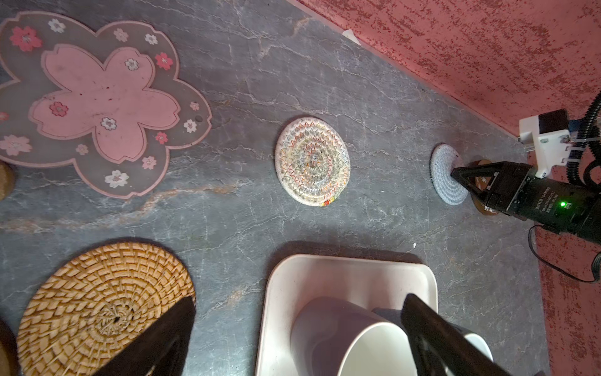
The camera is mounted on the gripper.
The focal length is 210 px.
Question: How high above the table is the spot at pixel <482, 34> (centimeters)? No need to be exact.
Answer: 9

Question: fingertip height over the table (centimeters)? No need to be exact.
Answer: 14

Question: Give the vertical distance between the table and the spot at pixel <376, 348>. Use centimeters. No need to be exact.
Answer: 5

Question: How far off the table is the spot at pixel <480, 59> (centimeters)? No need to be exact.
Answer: 6

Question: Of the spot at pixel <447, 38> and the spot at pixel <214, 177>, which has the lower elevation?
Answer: spot at pixel <214, 177>

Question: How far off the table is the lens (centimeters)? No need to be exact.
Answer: 23

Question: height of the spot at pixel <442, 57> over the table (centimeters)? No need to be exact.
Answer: 3

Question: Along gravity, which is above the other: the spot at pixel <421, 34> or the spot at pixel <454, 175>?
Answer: spot at pixel <421, 34>

